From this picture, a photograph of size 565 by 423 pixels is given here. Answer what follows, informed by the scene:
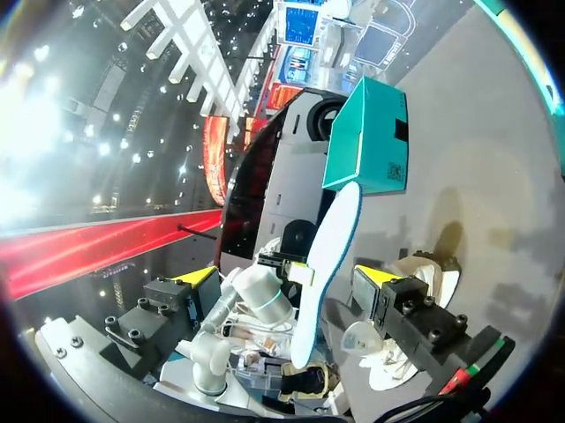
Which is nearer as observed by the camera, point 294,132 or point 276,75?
point 294,132

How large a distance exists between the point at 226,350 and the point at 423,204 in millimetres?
662

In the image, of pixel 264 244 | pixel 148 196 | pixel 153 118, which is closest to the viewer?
pixel 264 244

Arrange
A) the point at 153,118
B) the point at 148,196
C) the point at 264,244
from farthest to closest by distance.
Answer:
the point at 148,196 → the point at 153,118 → the point at 264,244

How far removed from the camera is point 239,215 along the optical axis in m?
2.750

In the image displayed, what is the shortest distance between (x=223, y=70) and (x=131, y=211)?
236.35 inches

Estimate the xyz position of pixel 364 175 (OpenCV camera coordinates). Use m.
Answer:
(0.174, -0.061, 0.392)

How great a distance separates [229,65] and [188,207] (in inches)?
226.36

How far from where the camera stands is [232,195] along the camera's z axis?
8.930 ft

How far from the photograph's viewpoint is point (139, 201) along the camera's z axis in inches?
166.02

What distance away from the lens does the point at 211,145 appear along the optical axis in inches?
231.86

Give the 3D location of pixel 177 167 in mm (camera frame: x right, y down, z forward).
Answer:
(-3634, -1171, 5390)

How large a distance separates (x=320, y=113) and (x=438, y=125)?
2.713 meters

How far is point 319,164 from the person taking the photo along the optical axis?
8.874 feet

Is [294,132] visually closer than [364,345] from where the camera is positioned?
No

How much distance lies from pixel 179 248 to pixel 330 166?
21.393ft

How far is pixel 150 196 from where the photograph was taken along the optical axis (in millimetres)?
4582

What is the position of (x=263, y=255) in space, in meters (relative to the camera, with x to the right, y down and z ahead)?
(-0.038, 0.086, 0.299)

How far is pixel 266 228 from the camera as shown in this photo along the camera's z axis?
266.7cm

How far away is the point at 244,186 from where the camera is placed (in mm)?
2723

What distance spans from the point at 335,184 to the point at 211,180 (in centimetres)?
606.7

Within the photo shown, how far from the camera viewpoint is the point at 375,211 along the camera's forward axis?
0.539 meters
